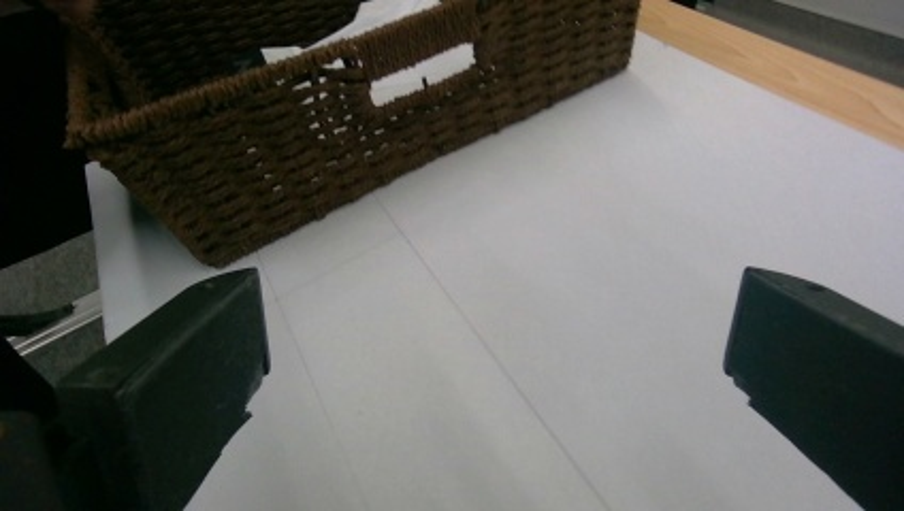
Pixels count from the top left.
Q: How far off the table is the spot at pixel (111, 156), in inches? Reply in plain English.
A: Measured up from the table, the spot at pixel (111, 156) is at 4.1 in.
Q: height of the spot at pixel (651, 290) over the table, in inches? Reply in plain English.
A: The spot at pixel (651, 290) is 0.0 in above the table.
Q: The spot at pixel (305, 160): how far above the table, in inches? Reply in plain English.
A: The spot at pixel (305, 160) is 1.9 in above the table.
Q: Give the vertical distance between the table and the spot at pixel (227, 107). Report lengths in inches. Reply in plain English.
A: Relative to the table, the height of the spot at pixel (227, 107) is 4.1 in.
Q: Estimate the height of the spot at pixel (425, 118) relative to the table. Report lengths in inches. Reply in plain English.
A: Measured up from the table, the spot at pixel (425, 118) is at 1.6 in.
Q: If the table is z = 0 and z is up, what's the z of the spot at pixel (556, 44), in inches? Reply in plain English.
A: Measured up from the table, the spot at pixel (556, 44) is at 2.1 in.
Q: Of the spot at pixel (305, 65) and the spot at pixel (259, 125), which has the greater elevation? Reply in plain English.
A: Of the spot at pixel (305, 65) and the spot at pixel (259, 125), the spot at pixel (305, 65) is higher.
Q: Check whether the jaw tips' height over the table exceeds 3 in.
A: Yes.
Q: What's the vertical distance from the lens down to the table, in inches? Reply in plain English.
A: The lens's height over the table is 9.2 in.
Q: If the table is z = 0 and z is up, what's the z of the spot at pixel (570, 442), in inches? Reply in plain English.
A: The spot at pixel (570, 442) is 0.0 in above the table.
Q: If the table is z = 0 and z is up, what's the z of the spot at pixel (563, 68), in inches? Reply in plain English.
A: Measured up from the table, the spot at pixel (563, 68) is at 1.2 in.
